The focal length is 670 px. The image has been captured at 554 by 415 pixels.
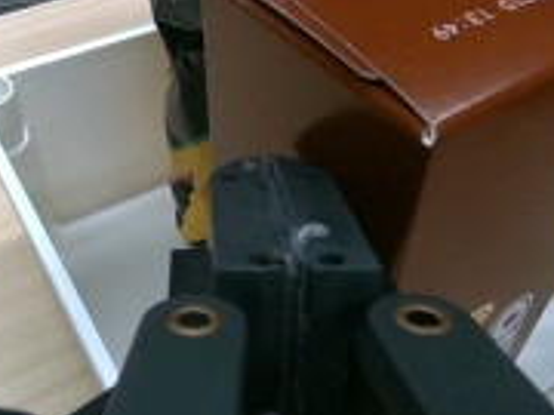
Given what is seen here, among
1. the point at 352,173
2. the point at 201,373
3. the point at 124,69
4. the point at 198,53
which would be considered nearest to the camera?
the point at 201,373

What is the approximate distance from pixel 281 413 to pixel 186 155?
0.583 ft

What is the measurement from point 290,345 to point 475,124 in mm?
36

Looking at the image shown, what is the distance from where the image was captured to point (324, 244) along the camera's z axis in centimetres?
8.0

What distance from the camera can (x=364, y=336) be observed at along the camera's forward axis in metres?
0.073

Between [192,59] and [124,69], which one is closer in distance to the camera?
[192,59]

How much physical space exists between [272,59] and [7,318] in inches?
8.41

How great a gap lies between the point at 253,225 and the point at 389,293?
18 mm

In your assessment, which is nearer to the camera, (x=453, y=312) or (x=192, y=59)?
(x=453, y=312)

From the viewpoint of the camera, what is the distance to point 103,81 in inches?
10.26

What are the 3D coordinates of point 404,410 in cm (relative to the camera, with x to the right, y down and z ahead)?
(1.2, 1.9, 6.4)

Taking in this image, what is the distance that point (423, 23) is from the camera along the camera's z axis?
0.313ft

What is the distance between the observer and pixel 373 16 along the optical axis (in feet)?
0.283

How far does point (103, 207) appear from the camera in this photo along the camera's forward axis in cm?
30.0

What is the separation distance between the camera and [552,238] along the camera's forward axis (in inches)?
4.06

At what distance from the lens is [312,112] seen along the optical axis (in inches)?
3.38

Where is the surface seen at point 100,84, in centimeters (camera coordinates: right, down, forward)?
(-7.1, -4.9, 26.1)

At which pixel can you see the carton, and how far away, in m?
(457, 56), 0.091 m
